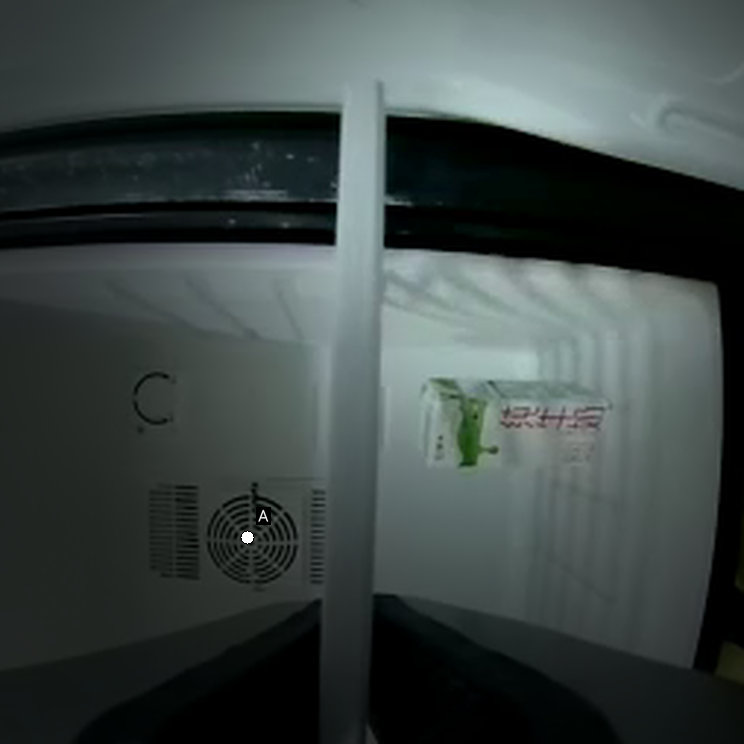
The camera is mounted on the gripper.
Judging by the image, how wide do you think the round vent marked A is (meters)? ~0.082 meters
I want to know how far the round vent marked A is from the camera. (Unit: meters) ~0.363 meters
